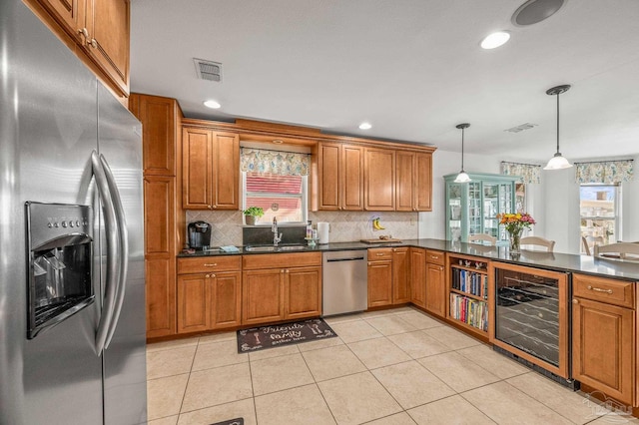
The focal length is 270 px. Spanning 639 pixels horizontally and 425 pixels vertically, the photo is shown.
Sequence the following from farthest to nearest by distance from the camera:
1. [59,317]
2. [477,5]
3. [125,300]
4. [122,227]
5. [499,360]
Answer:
[499,360]
[477,5]
[125,300]
[122,227]
[59,317]

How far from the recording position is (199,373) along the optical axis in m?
2.32

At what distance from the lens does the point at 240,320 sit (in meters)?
3.10

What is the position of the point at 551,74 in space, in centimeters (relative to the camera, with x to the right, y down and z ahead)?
(199, -119, 230)

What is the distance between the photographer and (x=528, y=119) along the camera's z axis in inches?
134

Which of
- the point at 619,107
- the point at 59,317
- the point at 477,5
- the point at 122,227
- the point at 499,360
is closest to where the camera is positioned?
the point at 59,317

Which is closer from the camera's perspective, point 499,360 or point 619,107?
point 499,360

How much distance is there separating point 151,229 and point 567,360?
3.88 m

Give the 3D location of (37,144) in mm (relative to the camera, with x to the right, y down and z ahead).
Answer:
(-628, -152, 596)

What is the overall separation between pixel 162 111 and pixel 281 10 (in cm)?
186

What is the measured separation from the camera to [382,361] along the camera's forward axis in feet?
8.21

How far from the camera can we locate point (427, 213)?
4.84 m

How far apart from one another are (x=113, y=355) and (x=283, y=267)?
2.31 metres

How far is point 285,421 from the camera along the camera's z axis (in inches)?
70.4

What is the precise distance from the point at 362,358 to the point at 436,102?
2.77m

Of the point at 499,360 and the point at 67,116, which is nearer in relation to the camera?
the point at 67,116

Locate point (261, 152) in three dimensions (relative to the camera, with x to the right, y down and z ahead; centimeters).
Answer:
(-84, -87, 385)

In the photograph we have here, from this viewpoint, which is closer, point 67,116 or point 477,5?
point 67,116

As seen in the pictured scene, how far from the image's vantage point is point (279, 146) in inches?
154

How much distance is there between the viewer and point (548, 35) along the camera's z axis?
70.8 inches

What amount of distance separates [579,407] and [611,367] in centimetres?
36

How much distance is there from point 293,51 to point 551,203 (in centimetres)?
655

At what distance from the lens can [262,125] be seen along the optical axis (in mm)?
3471
